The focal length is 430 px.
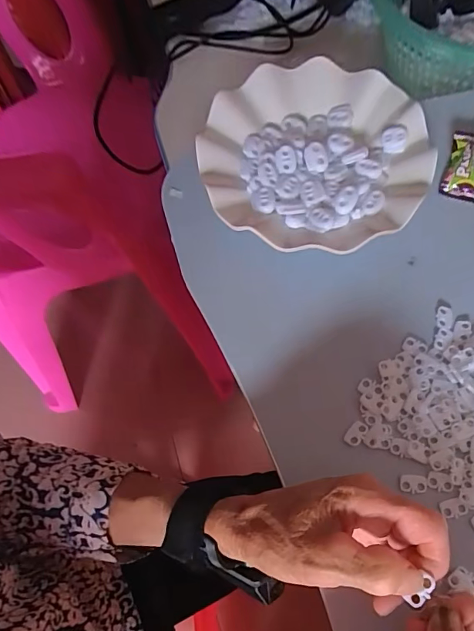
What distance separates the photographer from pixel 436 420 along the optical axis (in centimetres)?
27.1

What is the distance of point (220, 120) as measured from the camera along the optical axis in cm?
42.8

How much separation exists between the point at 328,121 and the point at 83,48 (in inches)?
31.65

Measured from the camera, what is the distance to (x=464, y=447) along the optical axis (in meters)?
0.258

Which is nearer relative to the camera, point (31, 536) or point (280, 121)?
point (31, 536)

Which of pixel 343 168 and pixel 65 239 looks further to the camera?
pixel 65 239

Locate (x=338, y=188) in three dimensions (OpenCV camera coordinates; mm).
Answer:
(88, -89, 376)

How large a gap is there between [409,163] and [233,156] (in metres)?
0.142

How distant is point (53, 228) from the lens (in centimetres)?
74.1

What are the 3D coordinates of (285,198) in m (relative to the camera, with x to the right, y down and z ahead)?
(0.046, -0.079, 0.376)

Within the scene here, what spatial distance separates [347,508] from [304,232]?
0.729 feet

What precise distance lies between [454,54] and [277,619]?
0.949 meters

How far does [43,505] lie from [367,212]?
1.038ft

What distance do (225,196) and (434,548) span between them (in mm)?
299

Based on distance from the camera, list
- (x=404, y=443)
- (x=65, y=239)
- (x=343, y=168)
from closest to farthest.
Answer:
1. (x=404, y=443)
2. (x=343, y=168)
3. (x=65, y=239)

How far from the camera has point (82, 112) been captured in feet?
3.883

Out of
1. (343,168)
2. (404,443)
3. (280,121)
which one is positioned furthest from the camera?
(280,121)

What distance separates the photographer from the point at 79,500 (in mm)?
281

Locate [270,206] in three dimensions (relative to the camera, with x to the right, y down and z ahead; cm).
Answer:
(3.4, -7.2, 37.6)

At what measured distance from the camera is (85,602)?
0.334 metres

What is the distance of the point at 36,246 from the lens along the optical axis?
0.778 meters

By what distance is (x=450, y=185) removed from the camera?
1.242 feet

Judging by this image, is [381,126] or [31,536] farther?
[381,126]
